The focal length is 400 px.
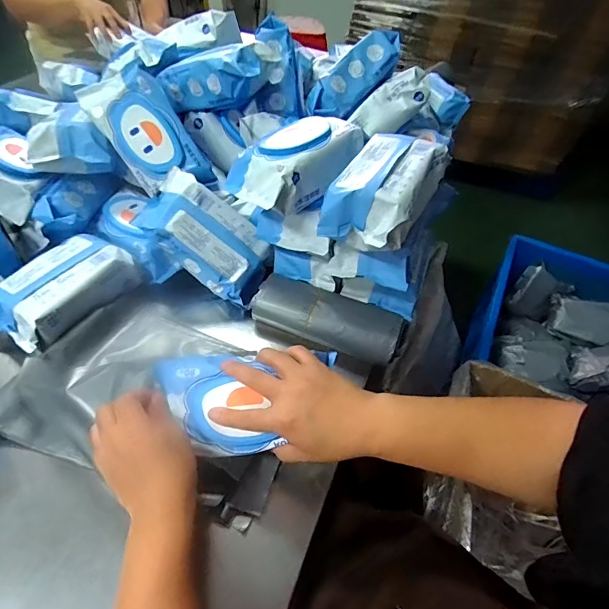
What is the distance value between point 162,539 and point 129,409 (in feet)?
0.391

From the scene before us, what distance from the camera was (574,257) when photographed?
3.708 ft

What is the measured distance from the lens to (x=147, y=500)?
33.5 centimetres

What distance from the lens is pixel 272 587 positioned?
384 mm

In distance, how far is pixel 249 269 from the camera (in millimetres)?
575

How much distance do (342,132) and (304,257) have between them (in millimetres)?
175

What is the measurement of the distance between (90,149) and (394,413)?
555 millimetres

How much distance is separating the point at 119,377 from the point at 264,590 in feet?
0.962

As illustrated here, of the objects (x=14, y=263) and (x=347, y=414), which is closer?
(x=347, y=414)

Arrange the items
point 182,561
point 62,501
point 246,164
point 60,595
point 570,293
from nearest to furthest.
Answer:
point 182,561
point 60,595
point 62,501
point 246,164
point 570,293

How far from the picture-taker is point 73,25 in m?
1.120

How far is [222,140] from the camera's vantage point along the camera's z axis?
2.114 feet

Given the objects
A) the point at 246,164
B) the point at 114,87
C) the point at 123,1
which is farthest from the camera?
the point at 123,1

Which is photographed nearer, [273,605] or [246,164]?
[273,605]

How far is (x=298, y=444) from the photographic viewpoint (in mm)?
364

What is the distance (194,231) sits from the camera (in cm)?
54.7

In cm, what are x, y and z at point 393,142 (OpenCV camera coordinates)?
(11.4, -20.8, 51.4)

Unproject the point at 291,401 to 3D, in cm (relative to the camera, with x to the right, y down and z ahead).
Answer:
(-1.2, 9.1, 37.3)

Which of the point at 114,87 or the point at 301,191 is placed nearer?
the point at 301,191

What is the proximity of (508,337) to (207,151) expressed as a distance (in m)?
0.838

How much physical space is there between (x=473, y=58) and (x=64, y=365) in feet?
6.031

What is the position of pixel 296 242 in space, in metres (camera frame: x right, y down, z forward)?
(-0.011, -0.085, 0.547)

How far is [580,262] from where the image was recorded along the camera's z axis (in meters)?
1.126
